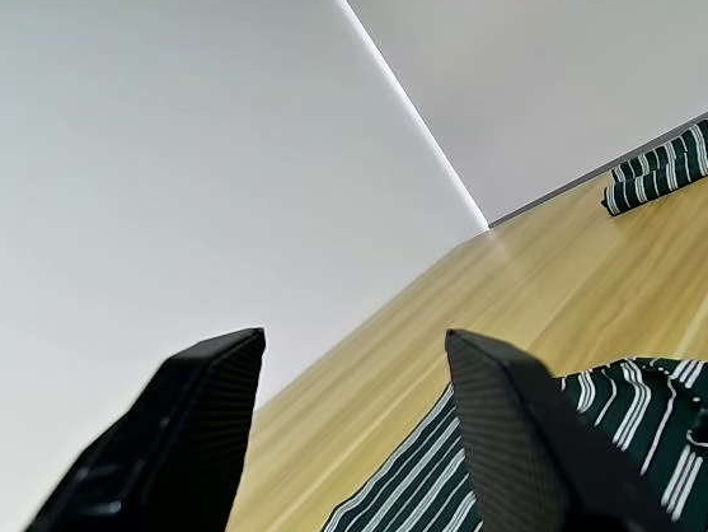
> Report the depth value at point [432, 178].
Around 994 millimetres
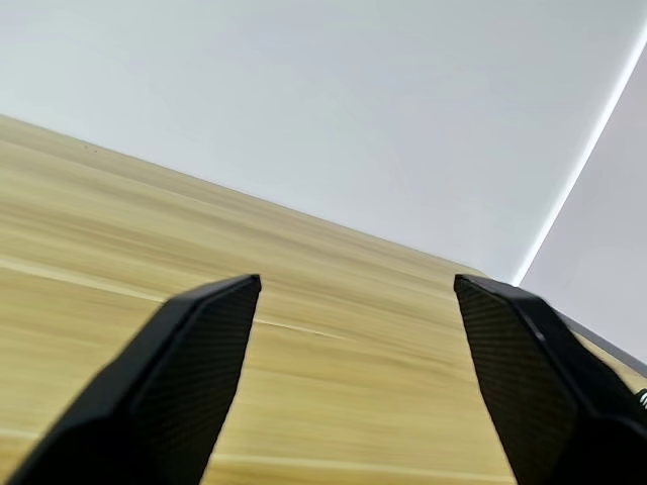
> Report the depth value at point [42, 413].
Around 146 millimetres
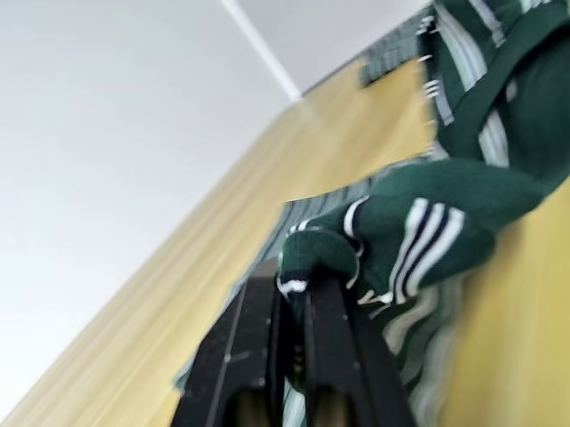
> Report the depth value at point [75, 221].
Around 608 millimetres
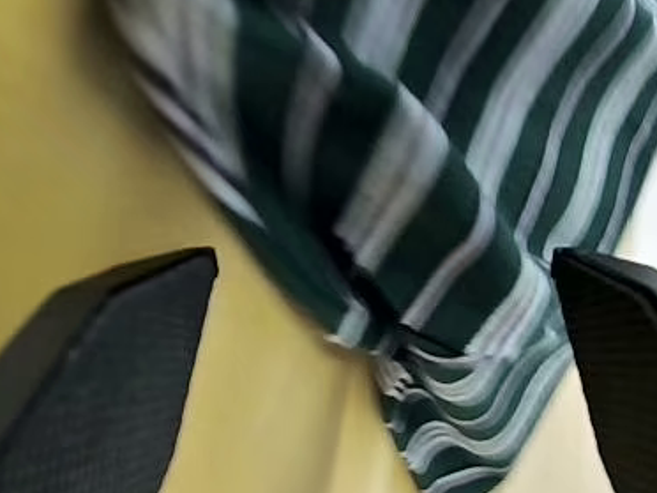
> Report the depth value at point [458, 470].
Around 228 millimetres
